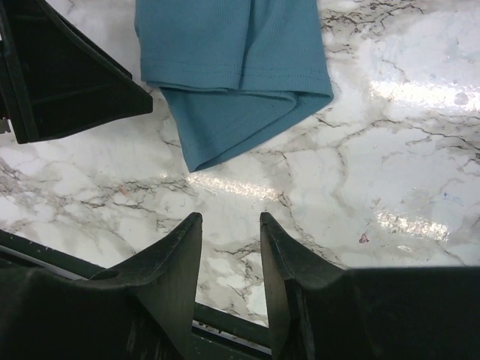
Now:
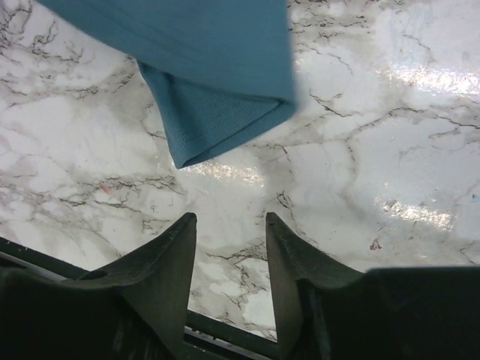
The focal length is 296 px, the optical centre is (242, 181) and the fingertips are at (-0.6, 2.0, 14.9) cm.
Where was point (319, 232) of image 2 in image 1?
[314, 228]
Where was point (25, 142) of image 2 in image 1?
[51, 150]
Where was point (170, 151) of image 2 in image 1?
[184, 157]
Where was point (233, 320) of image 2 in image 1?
[238, 311]
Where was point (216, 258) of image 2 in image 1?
[223, 253]
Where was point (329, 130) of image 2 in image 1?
[322, 139]
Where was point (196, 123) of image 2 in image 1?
[208, 131]
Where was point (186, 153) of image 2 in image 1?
[198, 158]
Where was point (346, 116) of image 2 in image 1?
[336, 127]
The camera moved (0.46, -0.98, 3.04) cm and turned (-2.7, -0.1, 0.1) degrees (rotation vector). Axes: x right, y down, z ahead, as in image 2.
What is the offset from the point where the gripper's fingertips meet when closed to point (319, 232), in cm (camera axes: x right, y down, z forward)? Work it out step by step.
Same point in image 1: (314, 228)
Lens distortion: small
Corrected for the turn = (314, 228) rotated by (2.7, 0.1, -0.1) degrees = (314, 214)
Parallax in y = 214 − 232 = -18 px
Pixels from centre = 214 − 181 = 33 px
Depth = (focal length × move down − pixels from centre × move ahead) / parallax = (296 × (-0.98) − 33 × 3.04) / (-18) = (-290.08 − 100.32) / (-18) = -390.4 / (-18) = 21.7 cm
Right of the camera = (x − centre x) × depth / focal length = (319 − 242) × 21.7 / 296 = 5.6 cm
Down from the camera = (y − centre y) × depth / focal length = (232 − 181) × 21.7 / 296 = 3.7 cm
Offset = (right, down, depth) − fingertips = (5.6, 3.7, 21.7) − (-0.6, 2.0, 14.9) = (6.2, 1.7, 6.8) cm
Is that point where the fingertips would close? no
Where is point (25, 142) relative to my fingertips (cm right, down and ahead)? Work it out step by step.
Same point in image 1: (51, 150)
Lens distortion: small
Corrected for the turn = (51, 150) rotated by (2.7, 0.1, -0.1) degrees = (51, 136)
Parallax in x = 51 − 25 = 26 px
Pixels from centre = 51 − 242 = -191 px
Depth = (focal length × move right − pixels from centre × move ahead) / parallax = (296 × 0.46 − (-191) × 3.04) / 26 = (136.16 − (-580.64)) / 26 = 716.8 / 26 = 27.6 cm
Right of the camera ≈ -20.6 cm
Down from the camera ≈ -3.7 cm
Offset = (right, down, depth) − fingertips = (-20.6, -3.7, 27.6) − (-0.6, 2.0, 14.9) = (-20.0, -5.7, 12.7) cm
Is that point where the fingertips would close? no
